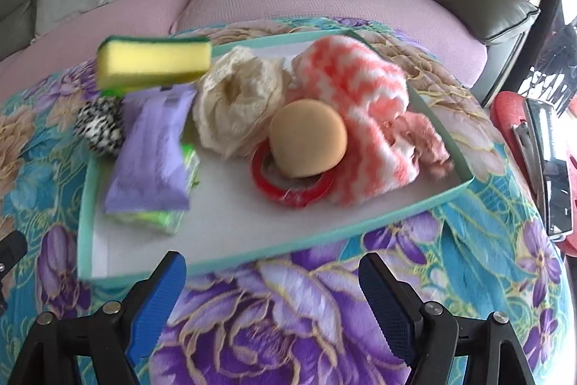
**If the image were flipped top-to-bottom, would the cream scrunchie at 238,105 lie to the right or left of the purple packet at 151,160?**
right

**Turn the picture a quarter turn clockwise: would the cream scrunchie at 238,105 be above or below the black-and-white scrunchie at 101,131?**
below

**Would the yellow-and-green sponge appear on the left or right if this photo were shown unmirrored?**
left

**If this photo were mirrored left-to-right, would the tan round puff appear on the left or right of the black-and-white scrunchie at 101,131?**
left

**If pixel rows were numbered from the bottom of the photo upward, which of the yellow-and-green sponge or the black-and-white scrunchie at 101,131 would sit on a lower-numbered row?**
the black-and-white scrunchie

